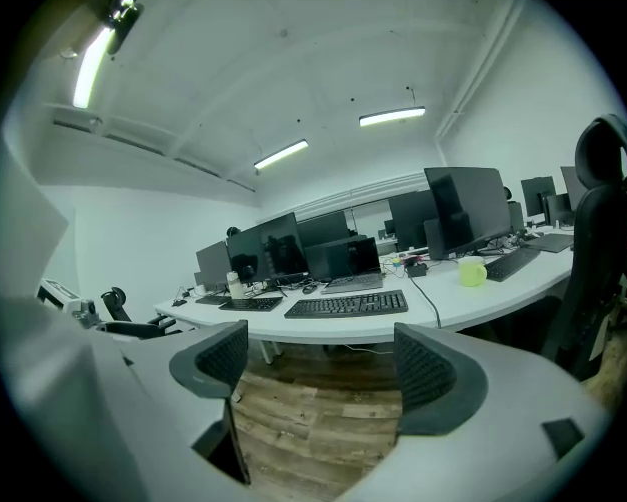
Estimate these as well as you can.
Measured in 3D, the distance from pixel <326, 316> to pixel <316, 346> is 1.2 m.
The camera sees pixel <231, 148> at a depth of 2.7 m.
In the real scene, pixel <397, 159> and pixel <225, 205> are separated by 4.4 m, point to point.
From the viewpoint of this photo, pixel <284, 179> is 4.1 m away.
